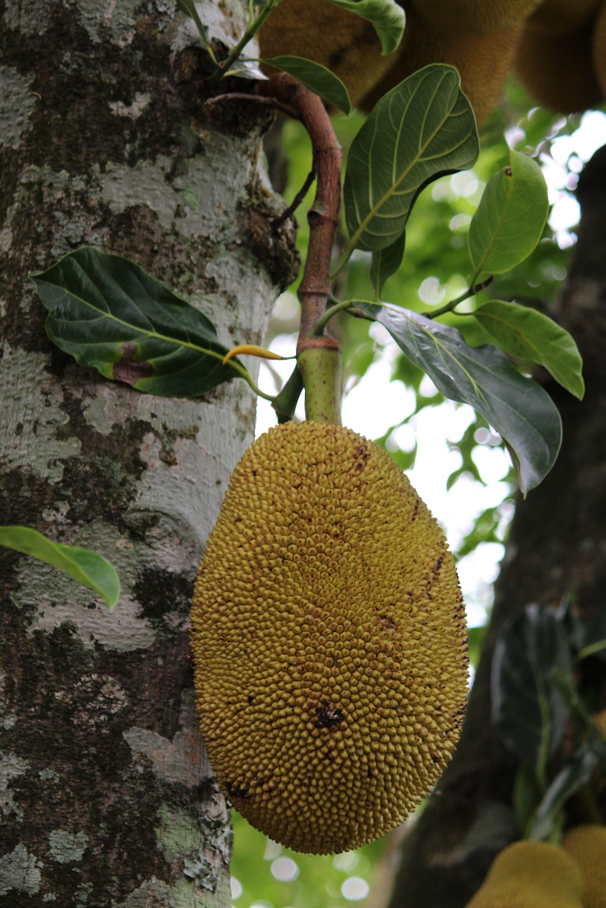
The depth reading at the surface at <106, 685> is 0.865 m.
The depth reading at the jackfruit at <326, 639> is 0.814 m.
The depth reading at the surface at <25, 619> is 0.867 m.
